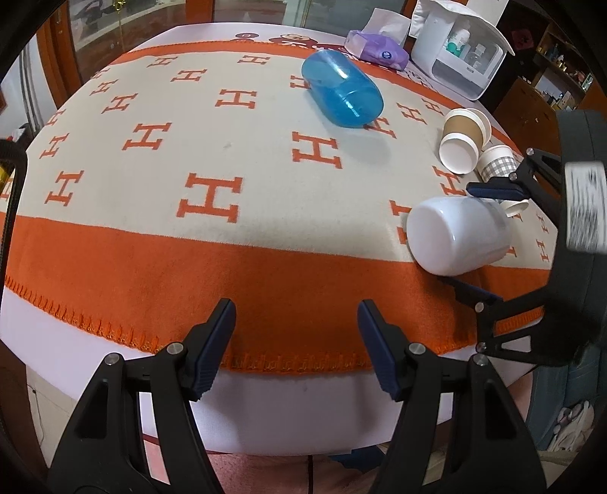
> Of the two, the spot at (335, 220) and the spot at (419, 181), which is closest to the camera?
The closer one is the spot at (335, 220).
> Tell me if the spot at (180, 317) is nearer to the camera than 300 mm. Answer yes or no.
yes
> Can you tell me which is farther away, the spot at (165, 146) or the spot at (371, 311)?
the spot at (165, 146)
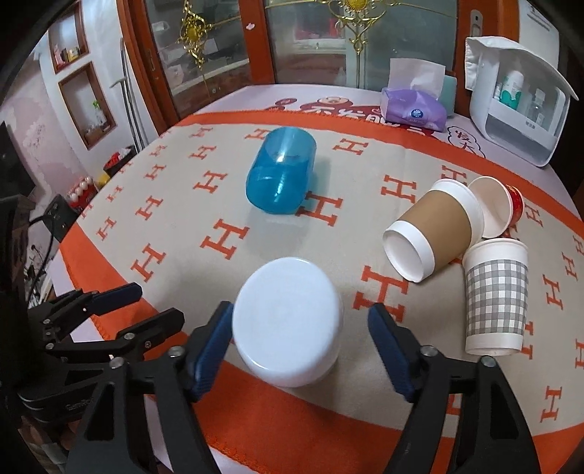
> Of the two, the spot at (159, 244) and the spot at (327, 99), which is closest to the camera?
The closer one is the spot at (159, 244).
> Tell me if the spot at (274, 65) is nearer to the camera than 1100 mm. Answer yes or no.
yes
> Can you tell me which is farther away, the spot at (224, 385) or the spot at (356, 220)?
the spot at (356, 220)
